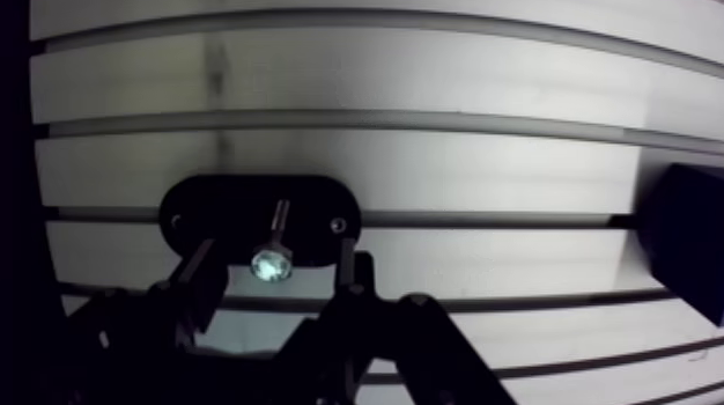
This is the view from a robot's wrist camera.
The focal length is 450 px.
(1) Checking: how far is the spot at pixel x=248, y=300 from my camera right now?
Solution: 240 mm
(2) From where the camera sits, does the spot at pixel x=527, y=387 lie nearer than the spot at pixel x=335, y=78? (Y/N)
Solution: N
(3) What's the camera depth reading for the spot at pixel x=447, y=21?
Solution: 205 mm
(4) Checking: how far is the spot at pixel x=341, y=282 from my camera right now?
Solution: 142 mm
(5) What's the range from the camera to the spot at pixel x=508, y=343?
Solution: 246 mm
